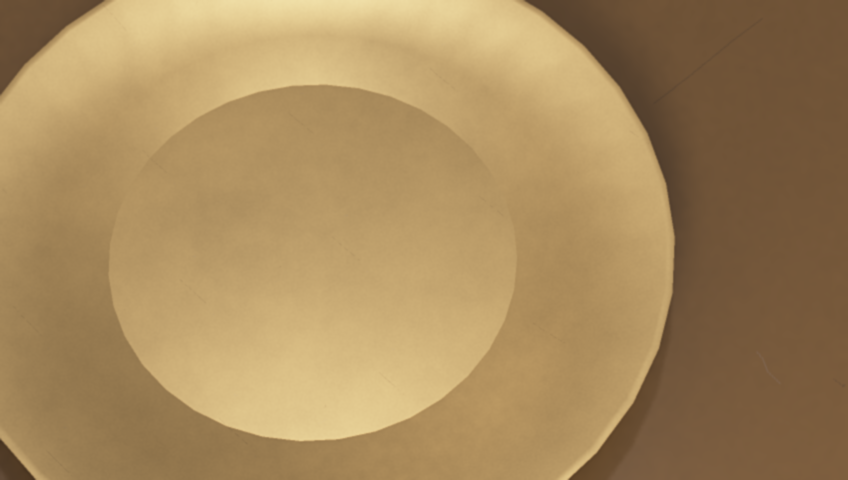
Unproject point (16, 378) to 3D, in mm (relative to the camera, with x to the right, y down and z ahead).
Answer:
(-140, 48, 535)

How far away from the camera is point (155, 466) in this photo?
52.6cm

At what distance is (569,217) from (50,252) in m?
0.192

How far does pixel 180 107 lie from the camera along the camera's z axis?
0.608m

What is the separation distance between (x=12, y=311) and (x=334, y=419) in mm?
121

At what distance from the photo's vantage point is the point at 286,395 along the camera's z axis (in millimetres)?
550

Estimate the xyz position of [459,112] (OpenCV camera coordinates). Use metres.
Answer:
(0.014, -0.050, 0.610)

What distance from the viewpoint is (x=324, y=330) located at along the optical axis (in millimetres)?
564

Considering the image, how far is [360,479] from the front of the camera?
530 mm

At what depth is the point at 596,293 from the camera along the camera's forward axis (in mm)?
562

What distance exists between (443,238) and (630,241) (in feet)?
0.230

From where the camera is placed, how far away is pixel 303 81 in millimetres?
617

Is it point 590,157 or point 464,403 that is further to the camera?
point 590,157

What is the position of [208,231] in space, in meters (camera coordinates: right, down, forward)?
(-0.081, -0.003, 0.583)

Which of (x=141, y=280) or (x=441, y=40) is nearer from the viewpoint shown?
(x=141, y=280)

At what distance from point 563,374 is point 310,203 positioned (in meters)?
0.119

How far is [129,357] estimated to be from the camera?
0.555 meters

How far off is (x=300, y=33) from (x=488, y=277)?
5.10 inches

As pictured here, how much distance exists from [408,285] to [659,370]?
0.097m

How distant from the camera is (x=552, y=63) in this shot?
606 mm
